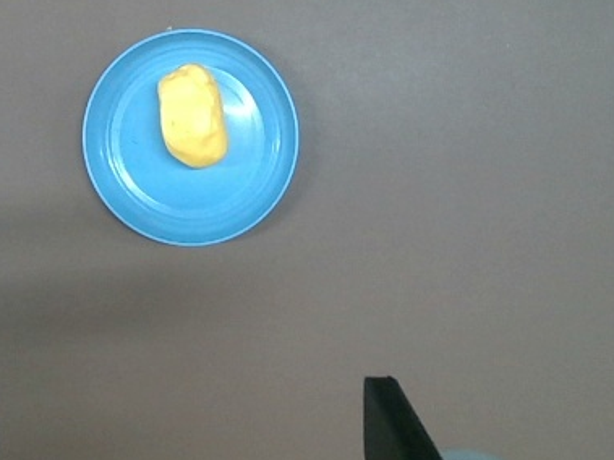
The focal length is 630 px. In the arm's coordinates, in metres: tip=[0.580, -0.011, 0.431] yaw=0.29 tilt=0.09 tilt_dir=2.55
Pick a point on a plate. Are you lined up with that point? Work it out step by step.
Plate: pixel (242, 195)
Where the gripper would land: (232, 204)
Gap right in the image ≈ 0.009 m
Gap up in the image ≈ 0.009 m
Image right, in the arm's axes = (cos(yaw), sin(yaw)) = (cos(0.29), sin(0.29)) = (0.958, 0.286)
Image up, in the arm's axes = (-sin(yaw), cos(yaw)) = (-0.286, 0.958)
Move = gap right · image right + gap up · image up = 0.009 · (0.958, 0.286) + 0.009 · (-0.286, 0.958) = (0.006, 0.011) m
New position = tip + move = (0.580, -0.011) + (0.006, 0.011) = (0.586, 0.000) m
Length of the move = √(0.006² + 0.011²) = 0.013 m
Lined up (within 0.02 m)? 0.013 < 0.02, so yes
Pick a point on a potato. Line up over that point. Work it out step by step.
Potato: pixel (195, 115)
Where the gripper would land: (232, 204)
Gap right in the image ≈ -0.030 m
Gap up in the image ≈ 0.083 m
Image right, in the arm's axes = (cos(yaw), sin(yaw)) = (cos(0.29), sin(0.29)) = (0.958, 0.286)
Image up, in the arm's axes = (-sin(yaw), cos(yaw)) = (-0.286, 0.958)
Move = gap right · image right + gap up · image up = -0.030 · (0.958, 0.286) + 0.083 · (-0.286, 0.958) = (-0.052, 0.071) m
New position = tip + move = (0.580, -0.011) + (-0.052, 0.071) = (0.528, 0.060) m
Length of the move = √((-0.052)² + 0.071²) = 0.088 m
Already lined up (within 0.02 m)? 0.088 ≥ 0.02, so no
